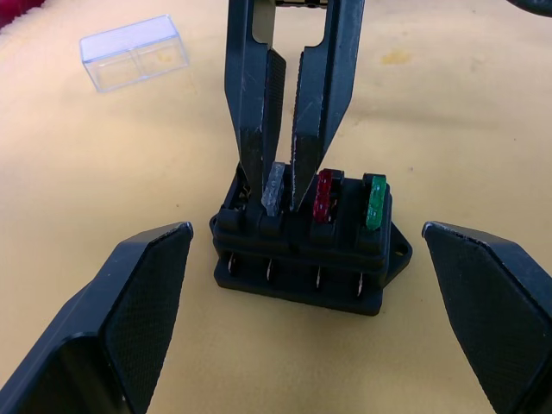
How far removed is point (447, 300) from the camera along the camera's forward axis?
0.088m

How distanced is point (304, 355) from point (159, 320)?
60 mm

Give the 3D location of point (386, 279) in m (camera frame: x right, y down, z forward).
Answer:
(0.041, 0.027, 0.126)

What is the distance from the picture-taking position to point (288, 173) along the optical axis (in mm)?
120

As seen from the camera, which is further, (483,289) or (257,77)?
(257,77)

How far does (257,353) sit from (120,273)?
0.070 metres

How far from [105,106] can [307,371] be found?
202 millimetres

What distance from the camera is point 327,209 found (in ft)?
0.369

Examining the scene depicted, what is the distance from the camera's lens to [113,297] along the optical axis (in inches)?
2.38

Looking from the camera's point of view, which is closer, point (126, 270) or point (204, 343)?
point (126, 270)

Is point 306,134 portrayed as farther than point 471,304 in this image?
Yes

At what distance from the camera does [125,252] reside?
7.1 centimetres

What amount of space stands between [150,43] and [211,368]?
0.666 ft

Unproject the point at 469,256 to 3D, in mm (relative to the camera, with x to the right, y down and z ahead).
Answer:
(45, 12, 79)

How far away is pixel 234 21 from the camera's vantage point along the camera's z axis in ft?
0.335

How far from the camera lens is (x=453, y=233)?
87 mm

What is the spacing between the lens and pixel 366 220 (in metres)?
0.111

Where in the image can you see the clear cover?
(134, 52)
